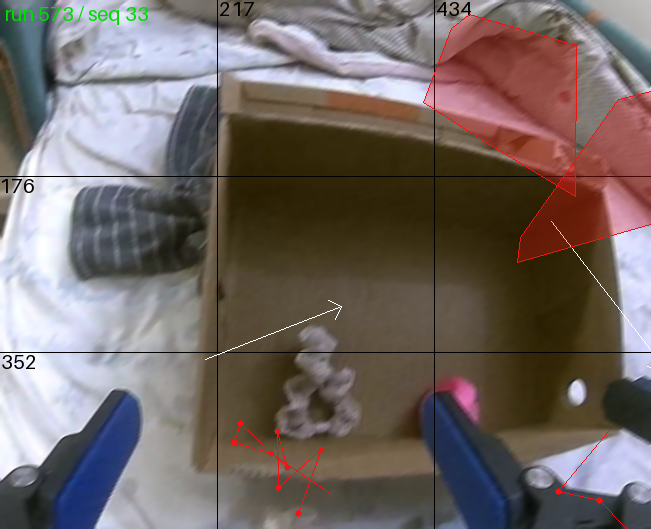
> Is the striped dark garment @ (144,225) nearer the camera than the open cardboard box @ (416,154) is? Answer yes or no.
no
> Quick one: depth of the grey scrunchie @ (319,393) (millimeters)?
266 millimeters
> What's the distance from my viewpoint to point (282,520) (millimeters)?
205 millimeters
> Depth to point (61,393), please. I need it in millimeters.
230 millimeters
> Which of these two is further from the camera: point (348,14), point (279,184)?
point (348,14)
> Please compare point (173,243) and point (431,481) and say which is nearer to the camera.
point (431,481)
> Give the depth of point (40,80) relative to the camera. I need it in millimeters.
392 millimeters
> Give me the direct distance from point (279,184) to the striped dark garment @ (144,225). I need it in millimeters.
122 millimeters
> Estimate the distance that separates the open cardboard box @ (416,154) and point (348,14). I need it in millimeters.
550 millimeters
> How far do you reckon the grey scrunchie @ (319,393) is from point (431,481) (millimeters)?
109 millimeters
